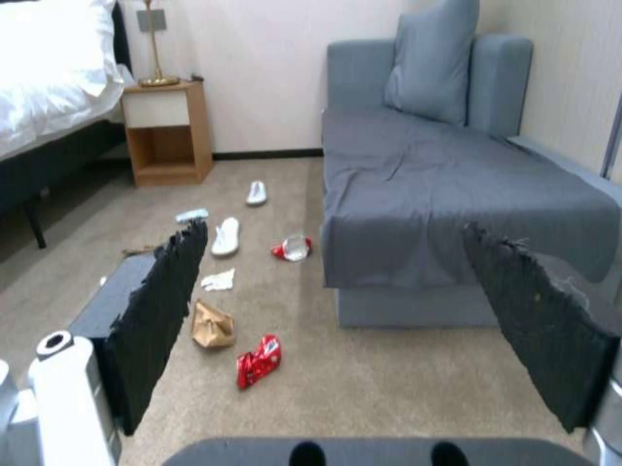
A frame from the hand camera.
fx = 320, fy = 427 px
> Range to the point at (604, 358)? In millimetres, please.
70 millimetres or so.
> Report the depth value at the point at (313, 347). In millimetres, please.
I'd say 899 millimetres.
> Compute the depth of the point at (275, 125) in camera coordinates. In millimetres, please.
2186 millimetres.
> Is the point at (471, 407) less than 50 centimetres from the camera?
No
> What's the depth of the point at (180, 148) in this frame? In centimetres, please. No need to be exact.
Estimated at 212 centimetres.
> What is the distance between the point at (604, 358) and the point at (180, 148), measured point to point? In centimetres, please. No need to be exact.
Estimated: 232 centimetres.
